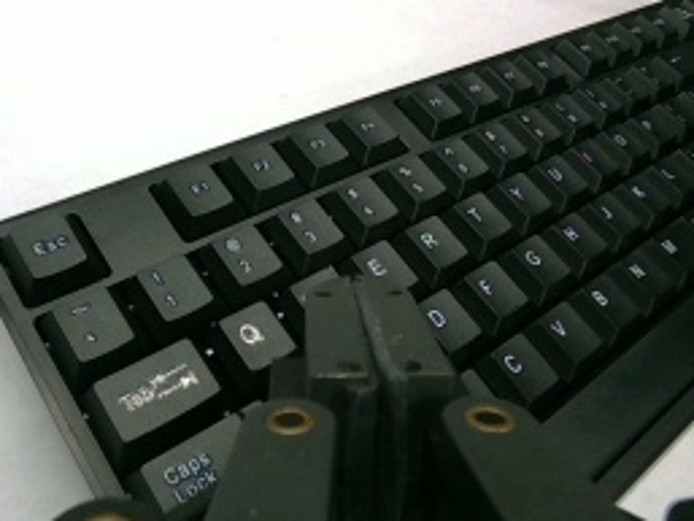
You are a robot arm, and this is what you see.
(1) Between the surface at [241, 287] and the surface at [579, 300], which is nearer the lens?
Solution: surface at [241, 287]
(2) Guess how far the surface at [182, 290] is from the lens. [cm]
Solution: 12.7
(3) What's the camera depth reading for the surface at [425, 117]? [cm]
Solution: 18.6
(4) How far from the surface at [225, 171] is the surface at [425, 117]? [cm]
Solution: 6.8
